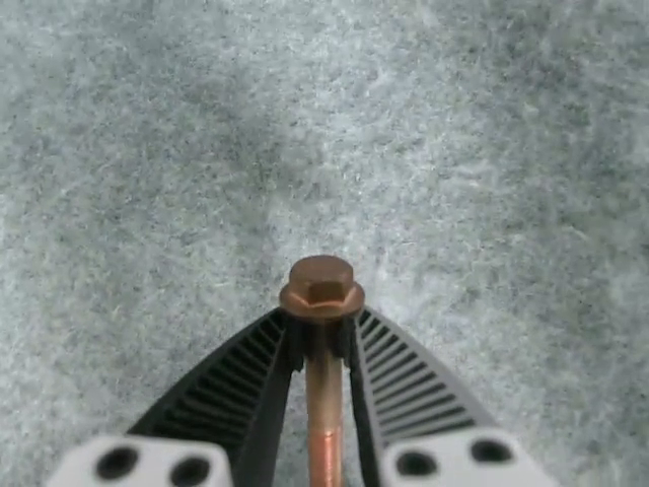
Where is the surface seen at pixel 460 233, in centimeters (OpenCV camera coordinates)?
(5.8, -0.4, 19.5)

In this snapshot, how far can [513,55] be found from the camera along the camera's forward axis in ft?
0.646

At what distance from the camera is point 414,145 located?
197 mm

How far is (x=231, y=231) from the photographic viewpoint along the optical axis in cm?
20.0

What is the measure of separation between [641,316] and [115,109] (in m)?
0.242

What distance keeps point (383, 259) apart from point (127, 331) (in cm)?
11.6

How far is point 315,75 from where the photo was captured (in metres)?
0.202

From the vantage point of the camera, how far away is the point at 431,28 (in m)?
0.199

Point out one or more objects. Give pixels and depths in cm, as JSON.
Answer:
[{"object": "copper bolt", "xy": [322, 287], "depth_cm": 11.6}, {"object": "grey tabletop", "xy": [151, 152], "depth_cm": 20.4}]

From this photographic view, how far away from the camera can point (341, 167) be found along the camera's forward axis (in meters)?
0.199

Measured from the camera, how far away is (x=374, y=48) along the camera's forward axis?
0.658 feet

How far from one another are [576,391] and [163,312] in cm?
17.7

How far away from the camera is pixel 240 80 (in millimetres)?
203

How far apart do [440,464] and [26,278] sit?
7.96 inches

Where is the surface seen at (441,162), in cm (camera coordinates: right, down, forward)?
(5.0, -3.5, 19.6)
